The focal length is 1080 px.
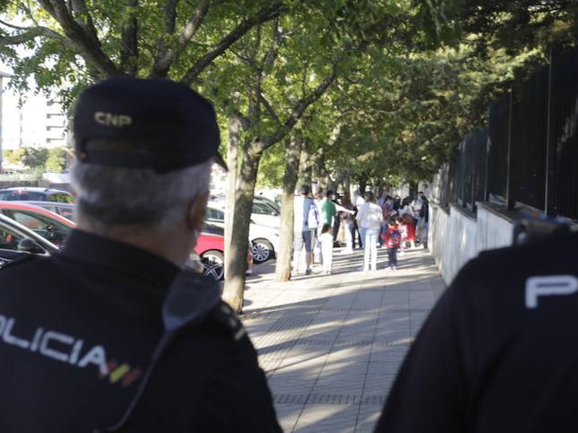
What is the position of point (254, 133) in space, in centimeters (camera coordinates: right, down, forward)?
(-52, -128, 1670)

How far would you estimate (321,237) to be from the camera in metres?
23.5

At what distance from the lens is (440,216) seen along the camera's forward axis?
27.4m

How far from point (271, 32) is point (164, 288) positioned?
16.1 metres

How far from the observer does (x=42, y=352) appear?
1.91 metres

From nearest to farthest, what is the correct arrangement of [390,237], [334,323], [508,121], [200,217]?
[200,217] → [508,121] → [334,323] → [390,237]

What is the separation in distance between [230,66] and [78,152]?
40.8 feet

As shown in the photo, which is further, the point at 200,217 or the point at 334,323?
the point at 334,323

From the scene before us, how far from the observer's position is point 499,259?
148 centimetres

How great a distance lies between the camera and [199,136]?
2053 millimetres

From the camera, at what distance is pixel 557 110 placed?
6974 mm

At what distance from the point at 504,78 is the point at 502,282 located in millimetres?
21518

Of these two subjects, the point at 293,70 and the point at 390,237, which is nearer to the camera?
the point at 293,70

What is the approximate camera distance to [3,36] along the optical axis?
36.6ft

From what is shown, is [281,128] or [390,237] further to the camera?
[390,237]

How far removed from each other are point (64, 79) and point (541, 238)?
11768mm

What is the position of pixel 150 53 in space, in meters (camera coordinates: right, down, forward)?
(-1.54, -1.82, 12.25)

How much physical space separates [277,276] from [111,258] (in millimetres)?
19484

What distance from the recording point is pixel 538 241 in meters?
1.50

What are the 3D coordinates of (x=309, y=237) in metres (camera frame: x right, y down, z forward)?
(0.44, 0.45, 23.25)

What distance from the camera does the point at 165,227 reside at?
203cm

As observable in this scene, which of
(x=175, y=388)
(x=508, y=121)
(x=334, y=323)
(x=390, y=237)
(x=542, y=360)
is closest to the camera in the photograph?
(x=542, y=360)

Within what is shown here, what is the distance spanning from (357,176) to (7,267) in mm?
53587
